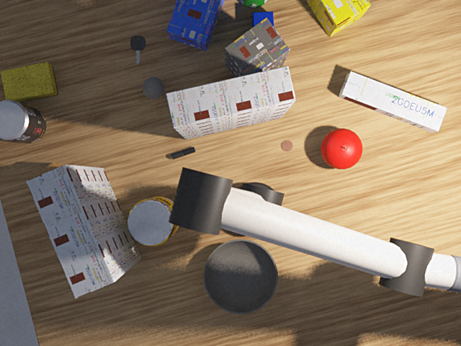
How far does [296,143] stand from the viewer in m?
1.273

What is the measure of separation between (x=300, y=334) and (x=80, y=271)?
1.551ft

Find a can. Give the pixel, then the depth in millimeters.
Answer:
[21,122], 1151 millimeters

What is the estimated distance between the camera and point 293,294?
127.0 cm

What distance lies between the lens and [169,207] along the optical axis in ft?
3.745

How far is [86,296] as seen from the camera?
49.99 inches

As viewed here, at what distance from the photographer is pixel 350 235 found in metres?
1.026

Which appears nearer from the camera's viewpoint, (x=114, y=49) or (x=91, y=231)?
(x=91, y=231)

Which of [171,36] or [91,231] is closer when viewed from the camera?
[91,231]

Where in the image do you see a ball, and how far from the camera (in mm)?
(153,88), 1234 mm

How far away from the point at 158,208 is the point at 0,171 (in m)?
0.342

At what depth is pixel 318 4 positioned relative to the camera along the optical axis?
3.985 ft

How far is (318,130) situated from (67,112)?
45.7cm

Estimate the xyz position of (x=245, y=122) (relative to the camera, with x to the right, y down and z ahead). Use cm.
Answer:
(2.5, -8.5, 117.6)

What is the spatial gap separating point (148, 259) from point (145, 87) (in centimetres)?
30.9

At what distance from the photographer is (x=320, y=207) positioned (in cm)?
127.1

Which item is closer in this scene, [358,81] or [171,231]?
[171,231]

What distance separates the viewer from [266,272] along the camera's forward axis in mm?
1259

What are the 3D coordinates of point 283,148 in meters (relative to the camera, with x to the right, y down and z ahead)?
(0.096, -0.045, 1.270)
